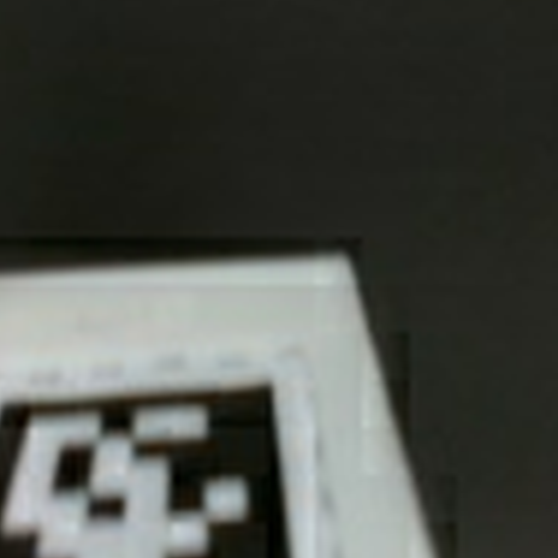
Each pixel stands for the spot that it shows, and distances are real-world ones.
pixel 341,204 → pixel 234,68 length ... 0.020m
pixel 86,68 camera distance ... 0.134m
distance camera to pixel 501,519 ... 0.155m
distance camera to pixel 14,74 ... 0.133m
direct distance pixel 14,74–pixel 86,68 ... 0.010m
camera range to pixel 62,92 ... 0.134m
